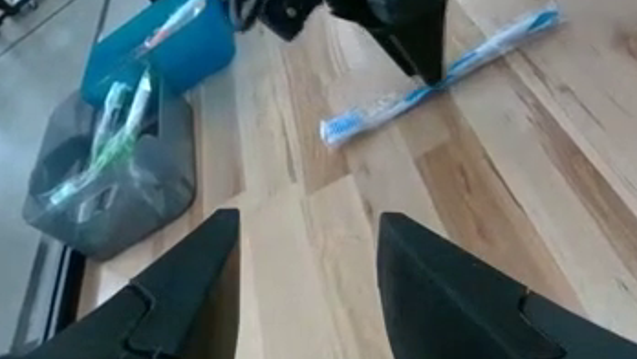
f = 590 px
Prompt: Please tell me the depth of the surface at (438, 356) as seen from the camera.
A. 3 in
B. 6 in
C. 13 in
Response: A. 3 in

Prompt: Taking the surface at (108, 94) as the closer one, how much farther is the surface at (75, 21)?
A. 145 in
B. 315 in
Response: A. 145 in

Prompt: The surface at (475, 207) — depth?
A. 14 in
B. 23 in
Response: A. 14 in

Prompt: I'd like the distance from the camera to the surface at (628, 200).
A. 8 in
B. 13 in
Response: B. 13 in

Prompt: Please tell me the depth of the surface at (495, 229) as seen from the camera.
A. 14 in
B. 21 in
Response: A. 14 in

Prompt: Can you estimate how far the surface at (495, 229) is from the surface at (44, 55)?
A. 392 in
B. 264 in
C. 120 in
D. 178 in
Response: D. 178 in

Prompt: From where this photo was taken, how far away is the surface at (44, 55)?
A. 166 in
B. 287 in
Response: A. 166 in

